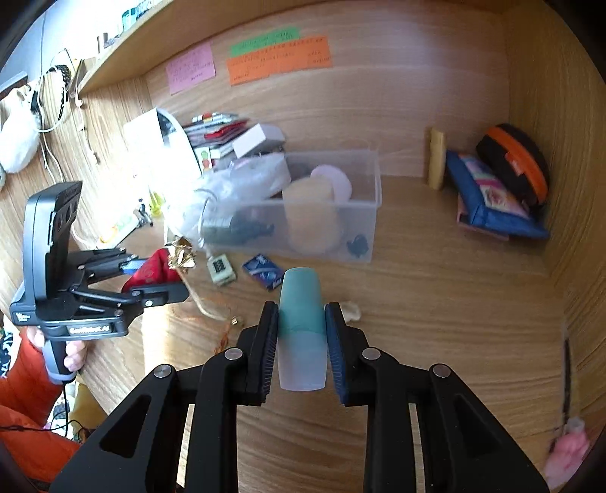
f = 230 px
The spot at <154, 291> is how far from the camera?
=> Depth: 6.4 in.
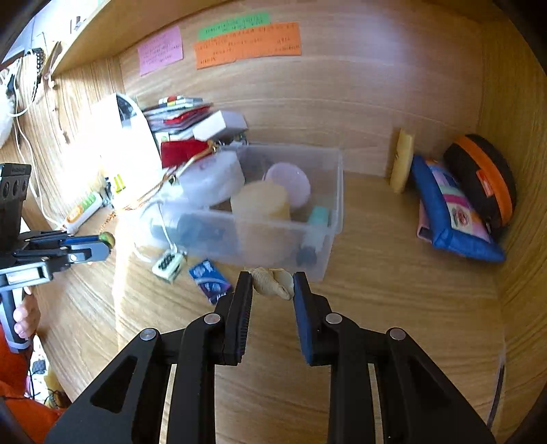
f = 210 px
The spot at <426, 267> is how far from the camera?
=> Depth: 7.5 in.
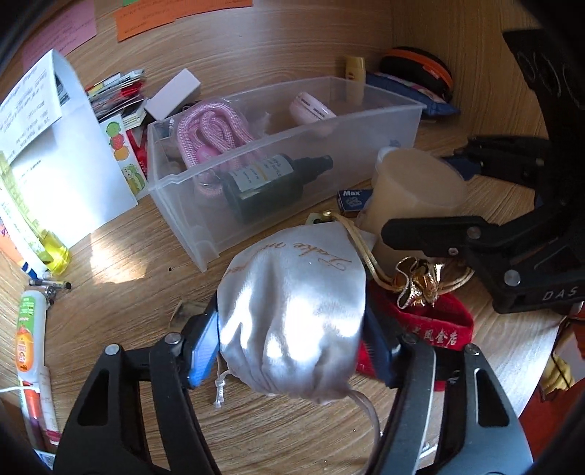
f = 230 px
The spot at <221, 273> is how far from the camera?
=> Depth: 6.0 in.
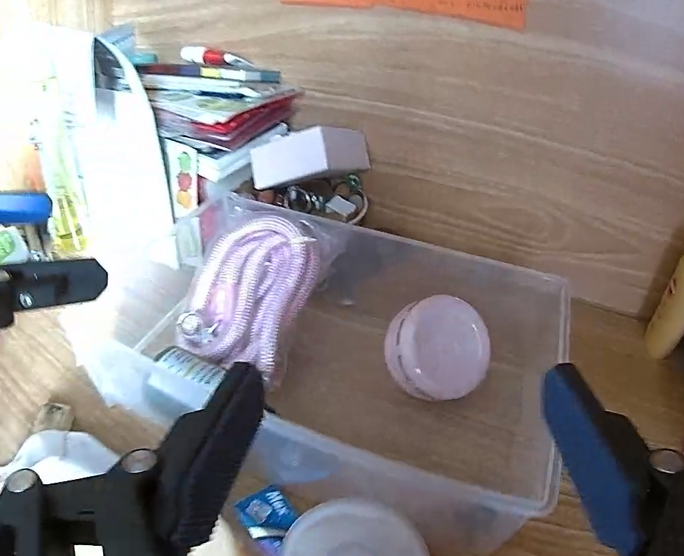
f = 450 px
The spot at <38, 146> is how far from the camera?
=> Depth: 15.3 in.
